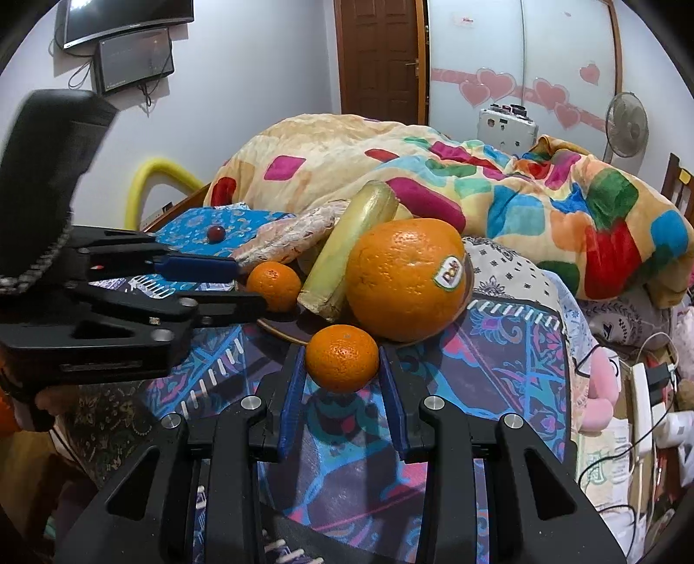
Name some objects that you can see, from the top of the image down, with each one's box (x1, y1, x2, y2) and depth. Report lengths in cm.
large orange fruit: [345, 218, 468, 342], 12.0 cm
brown plate: [258, 253, 474, 345], 17.0 cm

